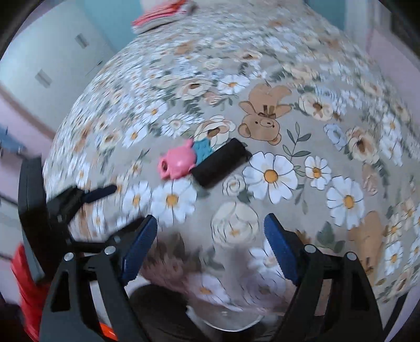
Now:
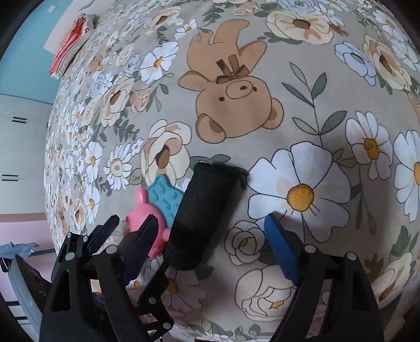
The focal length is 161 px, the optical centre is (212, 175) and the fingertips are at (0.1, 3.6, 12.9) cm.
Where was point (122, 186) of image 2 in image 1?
[173, 135]
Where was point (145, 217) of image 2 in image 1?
[184, 154]
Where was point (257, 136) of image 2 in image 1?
[263, 143]
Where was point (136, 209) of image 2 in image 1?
[179, 148]
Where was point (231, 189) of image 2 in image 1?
[239, 158]
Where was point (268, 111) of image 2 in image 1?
[274, 137]
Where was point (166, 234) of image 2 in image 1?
[192, 167]
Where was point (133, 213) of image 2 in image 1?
[174, 150]
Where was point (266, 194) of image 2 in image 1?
[255, 168]
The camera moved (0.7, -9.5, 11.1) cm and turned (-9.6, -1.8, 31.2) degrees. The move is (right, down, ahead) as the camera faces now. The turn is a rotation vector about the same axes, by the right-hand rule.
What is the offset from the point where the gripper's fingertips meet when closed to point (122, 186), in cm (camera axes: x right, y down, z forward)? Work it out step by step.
Same point in image 1: (173, 135)
Lens distortion: large, but it mostly cancels out here
Corrected for the turn = (173, 135) rotated by (9.6, 1.8, -31.2) degrees = (154, 133)
Parallax in y = 133 - 186 = -53 px
Pixels from centre = 133 - 175 = -42 px
Depth = (focal length · move down - pixels from centre · move ahead) / parallax = (161 · (-9.5) - (-42) · 11.1) / (-53) = (-1529.5 - (-466.2)) / (-53) = -1063.3 / (-53) = 20.1 cm
Right of the camera ≈ -12.7 cm
Down from the camera ≈ 1.6 cm
From the fingertips = (right, down, depth) - fingertips = (-12.7, 1.6, 20.1) - (0.1, 3.6, 12.9) = (-12.8, -2.0, 7.2) cm
Between the fingers? no
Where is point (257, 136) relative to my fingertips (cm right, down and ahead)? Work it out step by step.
Same point in image 1: (263, 143)
Lens distortion: too large to triangulate
Depth by eye ≈ 11.7 cm
Right of the camera ≈ 3.4 cm
Down from the camera ≈ -3.0 cm
From the fingertips = (right, down, depth) - fingertips = (3.4, -3.0, 11.7) - (0.1, 3.6, 12.9) = (3.3, -6.6, -1.2) cm
Between the fingers? no
